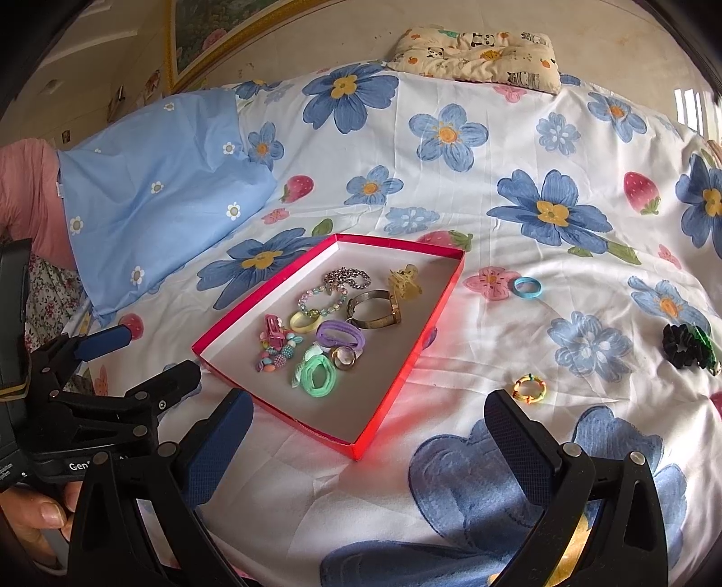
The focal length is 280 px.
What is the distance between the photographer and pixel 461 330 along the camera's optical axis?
274 mm

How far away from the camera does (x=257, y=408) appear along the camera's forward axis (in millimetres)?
219

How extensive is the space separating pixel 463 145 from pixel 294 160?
0.475m

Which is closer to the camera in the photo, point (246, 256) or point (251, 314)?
point (251, 314)

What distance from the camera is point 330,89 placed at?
22.20 inches

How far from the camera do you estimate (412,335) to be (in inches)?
10.59

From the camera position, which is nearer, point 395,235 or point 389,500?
point 389,500

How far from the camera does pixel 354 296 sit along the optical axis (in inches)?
13.44

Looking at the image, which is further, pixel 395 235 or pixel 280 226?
pixel 280 226

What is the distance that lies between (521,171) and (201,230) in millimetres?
791

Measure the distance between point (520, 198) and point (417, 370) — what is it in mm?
501

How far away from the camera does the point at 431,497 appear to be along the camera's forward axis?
0.135 metres

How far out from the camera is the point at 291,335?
288 mm

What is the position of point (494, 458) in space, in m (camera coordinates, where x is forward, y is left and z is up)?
(0.152, -0.085, -0.099)

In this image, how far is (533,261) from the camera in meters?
0.358

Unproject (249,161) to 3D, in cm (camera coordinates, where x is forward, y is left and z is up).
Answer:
(76.7, 38.6, 48.9)

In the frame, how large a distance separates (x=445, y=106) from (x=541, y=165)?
262 millimetres

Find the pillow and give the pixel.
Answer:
[479, 54]

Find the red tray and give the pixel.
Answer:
(392, 376)
